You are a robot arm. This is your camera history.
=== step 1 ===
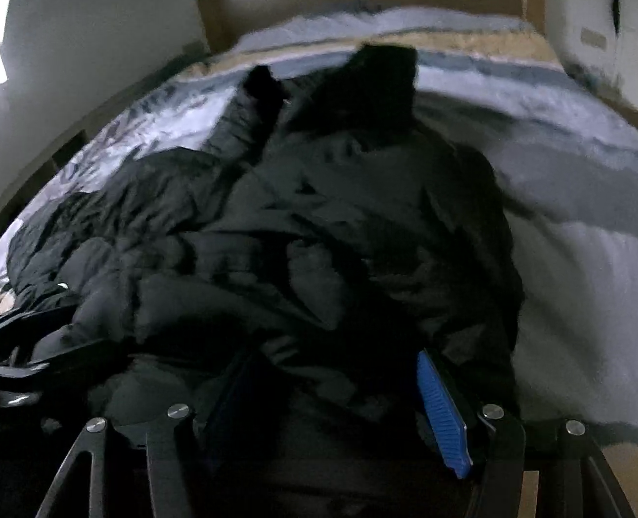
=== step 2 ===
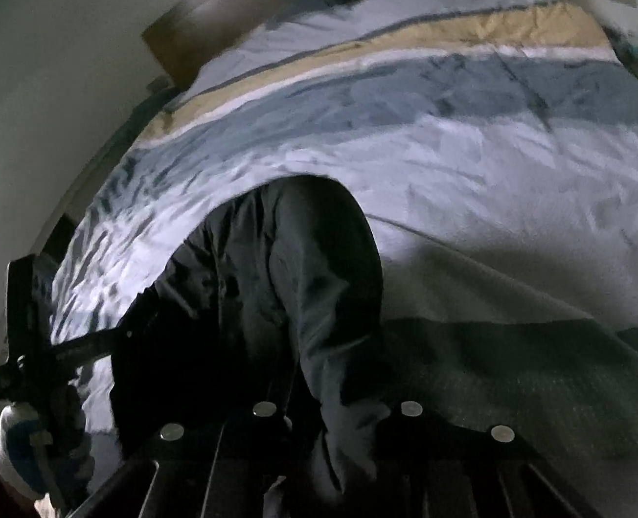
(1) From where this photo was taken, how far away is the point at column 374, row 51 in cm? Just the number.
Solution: 65.6
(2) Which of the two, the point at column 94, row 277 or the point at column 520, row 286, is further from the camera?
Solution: point at column 94, row 277
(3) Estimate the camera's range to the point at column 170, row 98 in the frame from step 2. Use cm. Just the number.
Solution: 135.1
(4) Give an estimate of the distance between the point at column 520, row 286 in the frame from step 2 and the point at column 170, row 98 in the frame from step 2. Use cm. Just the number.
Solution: 177.0
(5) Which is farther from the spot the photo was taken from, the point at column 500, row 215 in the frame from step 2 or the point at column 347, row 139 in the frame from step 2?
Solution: point at column 347, row 139 in the frame from step 2
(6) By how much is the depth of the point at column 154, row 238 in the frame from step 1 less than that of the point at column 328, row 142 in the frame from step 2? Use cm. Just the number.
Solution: 19.1
